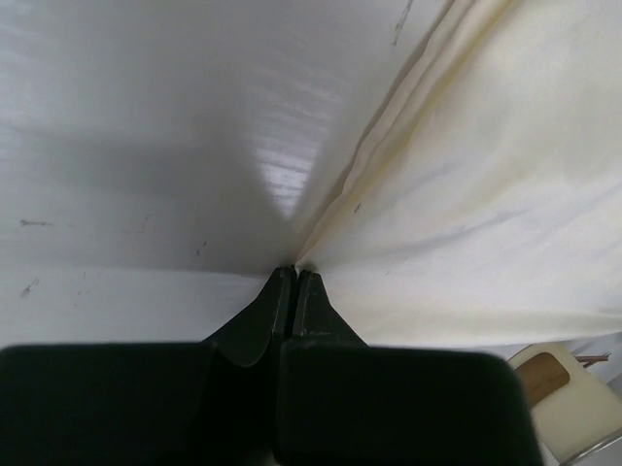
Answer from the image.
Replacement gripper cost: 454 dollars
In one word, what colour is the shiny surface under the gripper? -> White
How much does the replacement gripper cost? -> 454 dollars
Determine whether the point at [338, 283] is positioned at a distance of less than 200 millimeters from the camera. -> yes
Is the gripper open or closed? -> Closed, or nearly so
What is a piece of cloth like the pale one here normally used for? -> Wiping or covering things
